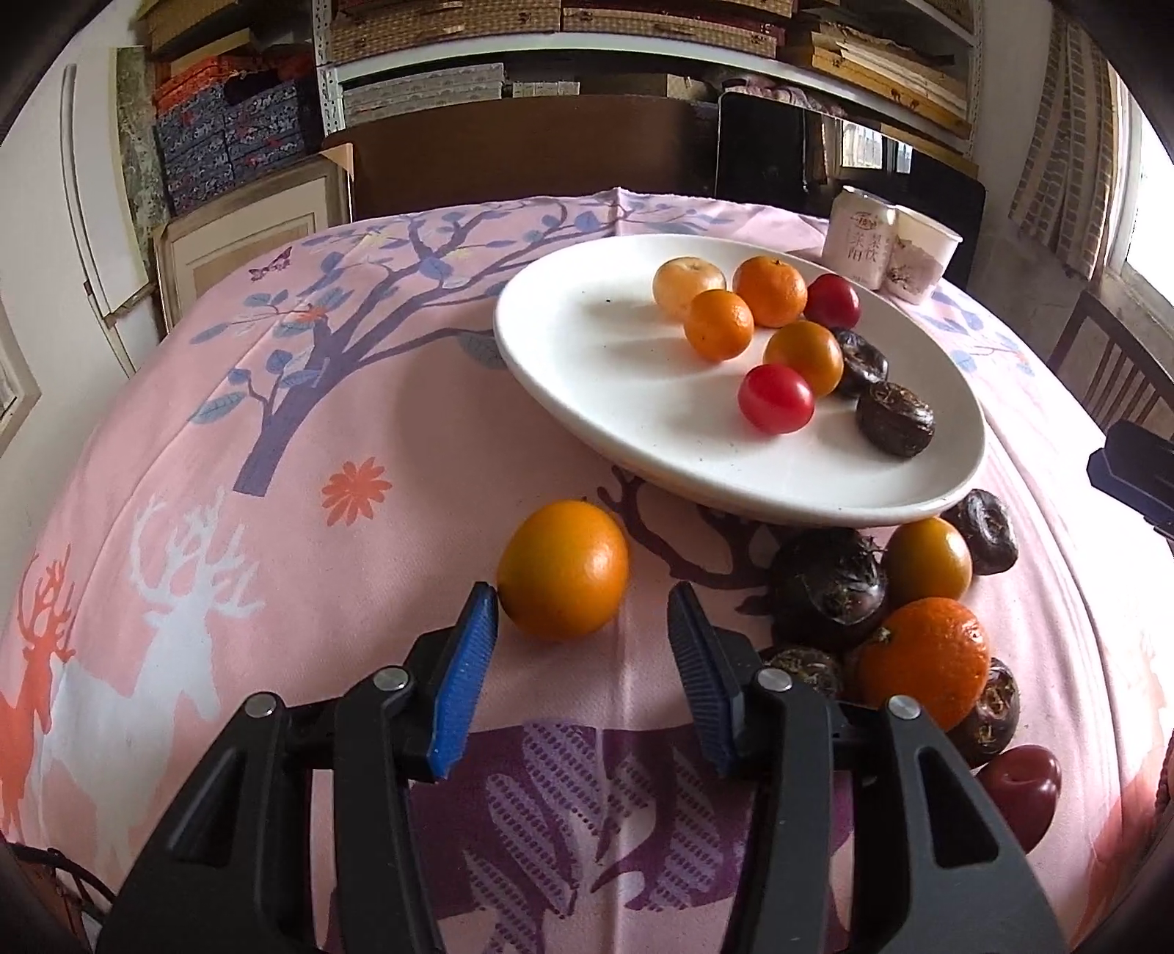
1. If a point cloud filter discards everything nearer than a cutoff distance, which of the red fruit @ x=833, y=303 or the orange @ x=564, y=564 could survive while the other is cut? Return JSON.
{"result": "the red fruit"}
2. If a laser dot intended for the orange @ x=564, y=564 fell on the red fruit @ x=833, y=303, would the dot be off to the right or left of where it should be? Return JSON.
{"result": "right"}
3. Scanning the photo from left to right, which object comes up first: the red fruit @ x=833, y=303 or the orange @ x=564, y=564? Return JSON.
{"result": "the orange"}
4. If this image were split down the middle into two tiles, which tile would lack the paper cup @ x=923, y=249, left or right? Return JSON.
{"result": "left"}
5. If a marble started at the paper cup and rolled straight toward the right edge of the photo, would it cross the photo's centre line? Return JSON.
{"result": "no"}
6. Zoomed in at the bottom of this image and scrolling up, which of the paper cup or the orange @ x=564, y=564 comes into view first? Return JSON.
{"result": "the orange"}
